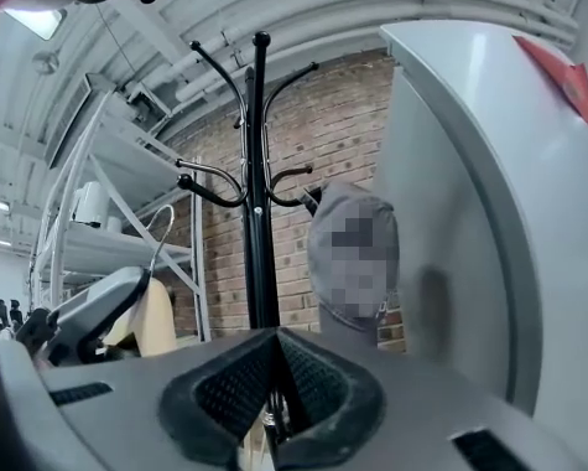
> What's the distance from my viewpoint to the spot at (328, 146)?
approximately 0.861 metres
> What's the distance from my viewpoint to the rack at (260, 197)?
approximately 0.305 metres
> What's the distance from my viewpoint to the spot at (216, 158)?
approximately 1.065 metres
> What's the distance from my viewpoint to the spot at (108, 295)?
approximately 0.093 metres
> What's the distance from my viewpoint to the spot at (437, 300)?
approximately 0.311 metres
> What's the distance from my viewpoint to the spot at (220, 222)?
approximately 0.949 metres
